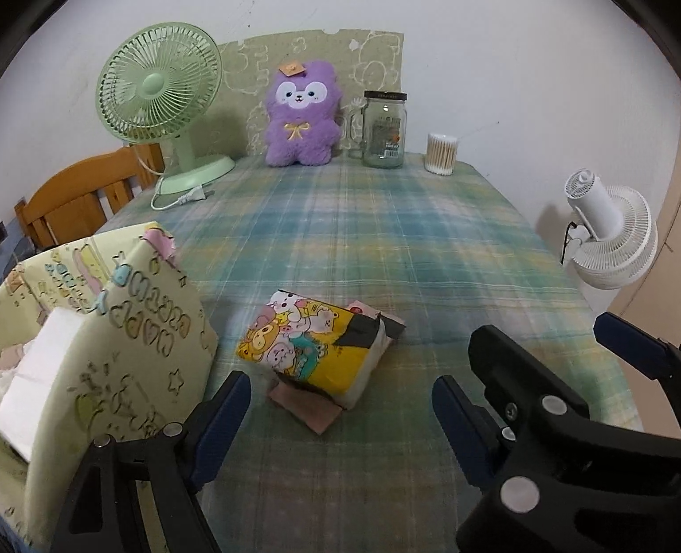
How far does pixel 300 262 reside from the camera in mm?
242

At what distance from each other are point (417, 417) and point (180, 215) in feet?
1.255

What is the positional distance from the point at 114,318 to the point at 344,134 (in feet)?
1.796

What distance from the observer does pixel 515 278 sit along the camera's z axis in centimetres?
22.9

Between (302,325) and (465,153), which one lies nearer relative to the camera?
(302,325)

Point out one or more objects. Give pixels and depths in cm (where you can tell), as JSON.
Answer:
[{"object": "pale yellow fabric bin", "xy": [92, 328]}, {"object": "purple plush", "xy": [302, 113], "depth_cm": 40.8}, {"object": "cotton swab tub", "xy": [442, 153], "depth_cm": 42.5}, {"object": "white fan", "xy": [610, 236]}, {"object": "glass jar", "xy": [384, 129]}, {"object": "wooden chair", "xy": [84, 196]}]

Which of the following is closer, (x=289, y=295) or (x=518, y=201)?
(x=289, y=295)

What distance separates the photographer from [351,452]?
12.2 cm

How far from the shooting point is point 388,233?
0.921 ft

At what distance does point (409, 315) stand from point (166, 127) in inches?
17.66

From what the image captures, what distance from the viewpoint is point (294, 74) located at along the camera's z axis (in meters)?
0.398

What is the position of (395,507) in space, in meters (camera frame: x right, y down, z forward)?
(0.028, 0.112, 0.096)

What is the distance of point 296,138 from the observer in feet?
1.400

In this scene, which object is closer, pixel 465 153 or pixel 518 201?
pixel 465 153

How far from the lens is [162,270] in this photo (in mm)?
109

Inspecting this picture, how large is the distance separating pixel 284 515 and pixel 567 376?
0.213m

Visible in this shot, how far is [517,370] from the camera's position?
0.202ft

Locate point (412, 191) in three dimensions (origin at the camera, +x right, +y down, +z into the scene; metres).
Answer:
(0.104, -0.124, 0.373)
